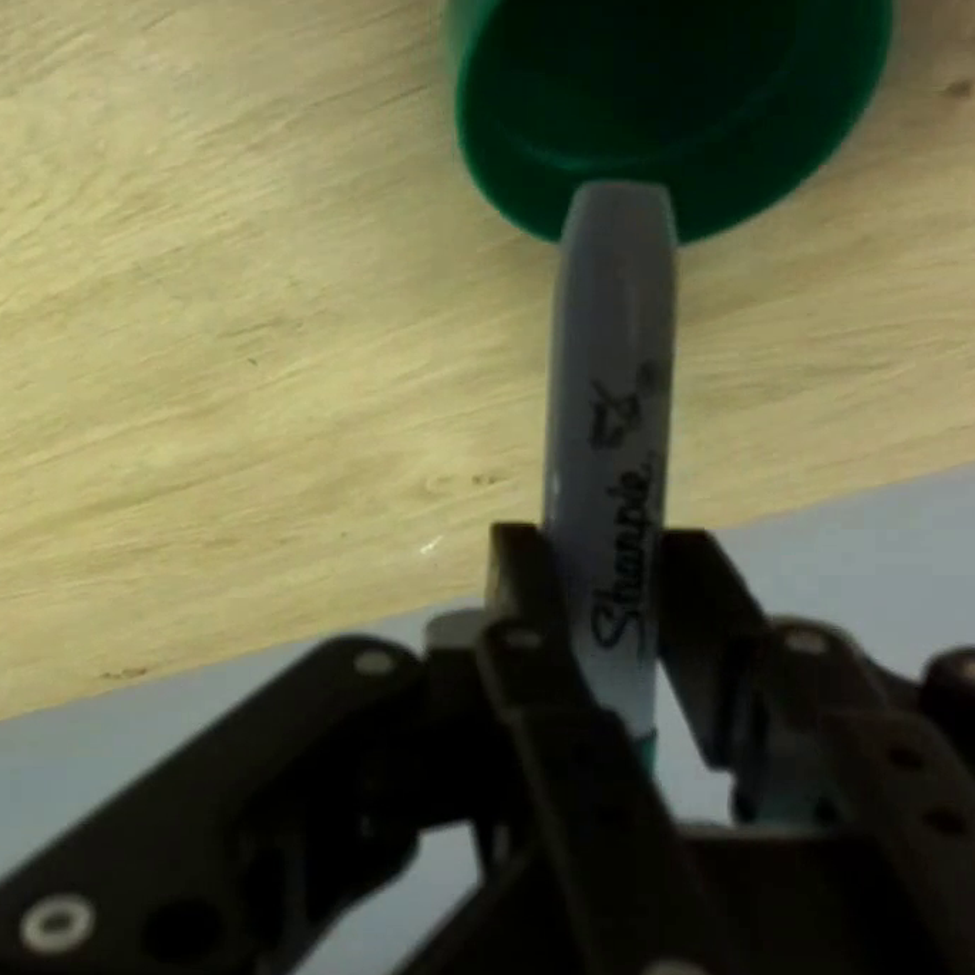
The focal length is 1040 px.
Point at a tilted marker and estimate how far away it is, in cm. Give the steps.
Location: (611, 396)
Edge pixels: (546, 471), (665, 476)
Size in pixels = √((665 - 546)² + (476 - 471)²) = 119 px
Real size ≈ 1.8 cm
Depth = focal length × real size / size in pixels = 1040 × 1.8 / 119 = 15.7 cm
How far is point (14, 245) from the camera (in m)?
0.323
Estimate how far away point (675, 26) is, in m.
0.203
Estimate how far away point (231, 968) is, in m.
0.085
